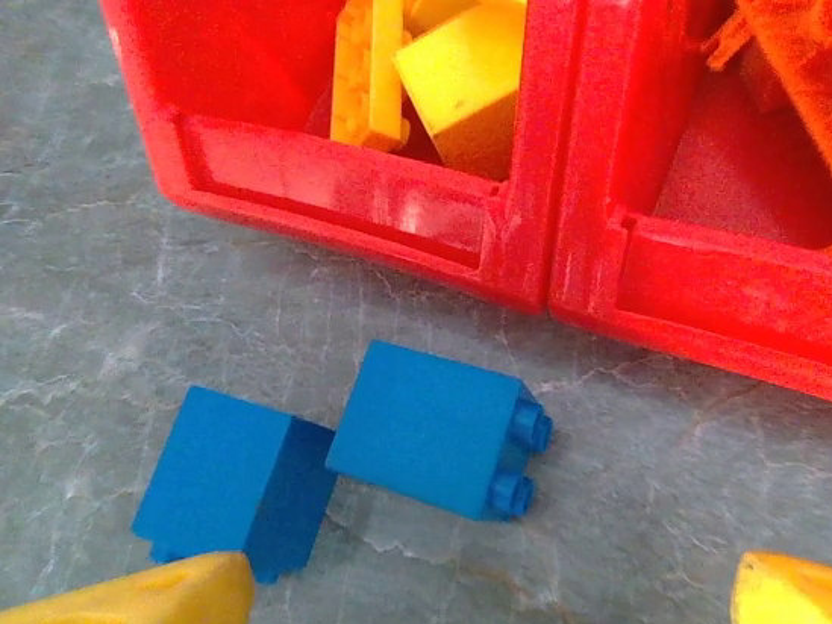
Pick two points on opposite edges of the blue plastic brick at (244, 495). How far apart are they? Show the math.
True size ~ 4.3 cm
Edge pixels: (158, 465), (321, 522)
Apparent size = sqrt((321 - 158)**2 + (522 - 465)**2) = 173 px
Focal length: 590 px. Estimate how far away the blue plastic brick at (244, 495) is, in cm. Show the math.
Depth = focal length * true size / apparent size = 590 * 4.3 / 173 = 14.7 cm
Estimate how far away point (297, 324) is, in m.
0.18
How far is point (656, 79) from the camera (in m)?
0.12
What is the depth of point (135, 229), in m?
0.21
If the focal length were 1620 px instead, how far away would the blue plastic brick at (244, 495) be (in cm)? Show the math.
Depth = focal length * true size / apparent size = 1620 * 4.3 / 173 = 40.3 cm
